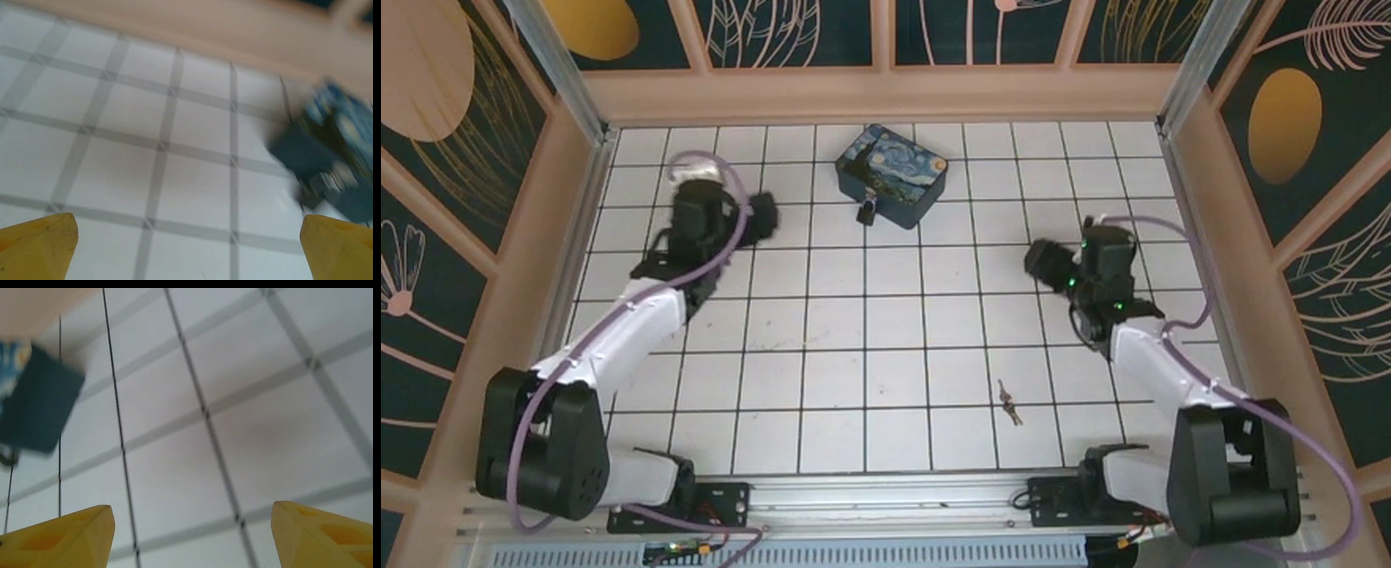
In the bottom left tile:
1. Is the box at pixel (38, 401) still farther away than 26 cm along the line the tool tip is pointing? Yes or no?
no
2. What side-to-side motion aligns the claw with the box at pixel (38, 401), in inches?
About 7.0 in left.
